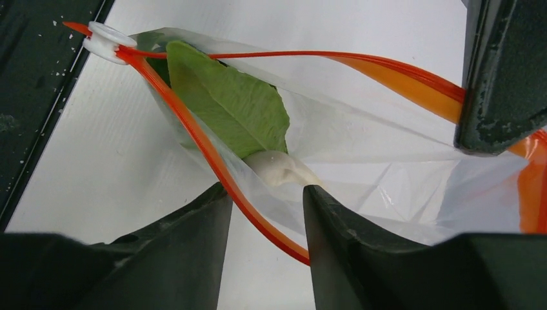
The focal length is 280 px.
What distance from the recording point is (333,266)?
0.08 m

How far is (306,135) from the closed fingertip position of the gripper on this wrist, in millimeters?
239

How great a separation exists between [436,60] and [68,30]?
61.4cm

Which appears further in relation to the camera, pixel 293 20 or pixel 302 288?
pixel 302 288

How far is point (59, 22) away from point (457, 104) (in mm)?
322

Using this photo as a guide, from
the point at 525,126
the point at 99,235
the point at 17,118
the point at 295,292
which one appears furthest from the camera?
the point at 295,292

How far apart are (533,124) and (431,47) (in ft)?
1.82

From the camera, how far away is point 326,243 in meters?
0.09

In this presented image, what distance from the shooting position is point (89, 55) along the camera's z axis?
26.9 cm

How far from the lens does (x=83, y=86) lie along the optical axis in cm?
26.8

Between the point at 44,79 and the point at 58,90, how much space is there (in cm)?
1.4

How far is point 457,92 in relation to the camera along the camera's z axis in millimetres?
99

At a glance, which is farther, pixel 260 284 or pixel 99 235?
pixel 260 284

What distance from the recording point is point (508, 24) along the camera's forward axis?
8.8cm

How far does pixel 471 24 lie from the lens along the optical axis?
0.10 meters

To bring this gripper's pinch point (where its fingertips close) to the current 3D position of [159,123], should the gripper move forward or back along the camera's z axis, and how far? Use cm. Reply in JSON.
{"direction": "forward", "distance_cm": 15.6}

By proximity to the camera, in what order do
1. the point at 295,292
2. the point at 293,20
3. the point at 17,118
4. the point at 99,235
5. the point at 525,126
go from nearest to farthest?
1. the point at 525,126
2. the point at 17,118
3. the point at 99,235
4. the point at 293,20
5. the point at 295,292

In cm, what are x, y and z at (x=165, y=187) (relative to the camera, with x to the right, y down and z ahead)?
(-12.0, 3.8, 31.4)

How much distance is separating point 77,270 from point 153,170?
28.9cm

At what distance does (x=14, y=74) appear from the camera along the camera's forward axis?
241 mm

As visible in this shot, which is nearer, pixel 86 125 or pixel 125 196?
pixel 86 125

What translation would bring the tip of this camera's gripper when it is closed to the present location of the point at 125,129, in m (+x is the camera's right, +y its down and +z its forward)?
(-0.150, -0.044, 0.140)

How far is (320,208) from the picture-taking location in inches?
4.11

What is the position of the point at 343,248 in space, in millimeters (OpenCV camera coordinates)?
(19, 24, 72)

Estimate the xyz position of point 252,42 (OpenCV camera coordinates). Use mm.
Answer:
(-24, -141, 355)

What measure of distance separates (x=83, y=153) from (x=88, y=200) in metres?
0.05

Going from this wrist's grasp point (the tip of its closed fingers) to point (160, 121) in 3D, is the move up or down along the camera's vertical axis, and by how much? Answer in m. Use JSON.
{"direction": "up", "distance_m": 0.054}
